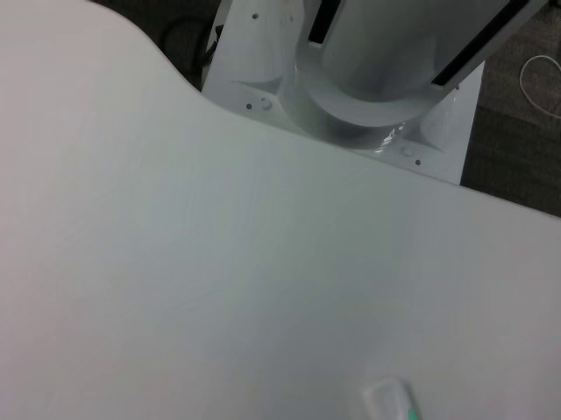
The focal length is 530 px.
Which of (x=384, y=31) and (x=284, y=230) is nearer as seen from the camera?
(x=284, y=230)

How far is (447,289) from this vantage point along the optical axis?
0.688 ft

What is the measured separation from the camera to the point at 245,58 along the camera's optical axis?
2.495 ft

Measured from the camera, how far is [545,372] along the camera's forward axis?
209 millimetres

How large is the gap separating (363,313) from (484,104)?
1008mm

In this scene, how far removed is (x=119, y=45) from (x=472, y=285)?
0.168 meters

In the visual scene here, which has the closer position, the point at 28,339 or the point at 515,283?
the point at 28,339

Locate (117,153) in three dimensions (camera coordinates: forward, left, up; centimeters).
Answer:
(20.1, 6.4, 2.2)

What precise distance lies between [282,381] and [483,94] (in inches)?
41.15

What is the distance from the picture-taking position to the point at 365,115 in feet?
2.206

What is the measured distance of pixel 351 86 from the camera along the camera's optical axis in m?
0.650

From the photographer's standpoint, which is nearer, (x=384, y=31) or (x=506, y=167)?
(x=384, y=31)

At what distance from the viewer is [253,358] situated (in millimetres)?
193

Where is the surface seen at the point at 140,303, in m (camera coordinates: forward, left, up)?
(0.191, 0.052, -0.033)

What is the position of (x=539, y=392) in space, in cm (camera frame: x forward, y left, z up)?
(20.6, -9.7, -7.0)

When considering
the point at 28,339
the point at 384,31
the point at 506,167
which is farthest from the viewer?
the point at 506,167

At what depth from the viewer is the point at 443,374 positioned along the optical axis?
0.202 m

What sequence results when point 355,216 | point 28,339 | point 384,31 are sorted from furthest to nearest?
1. point 384,31
2. point 355,216
3. point 28,339

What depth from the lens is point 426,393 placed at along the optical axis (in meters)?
0.200

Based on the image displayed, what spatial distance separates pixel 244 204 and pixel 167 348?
0.196ft

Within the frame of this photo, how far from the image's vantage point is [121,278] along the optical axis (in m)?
0.191

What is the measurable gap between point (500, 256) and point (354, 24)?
0.402 m

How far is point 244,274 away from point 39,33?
0.399ft
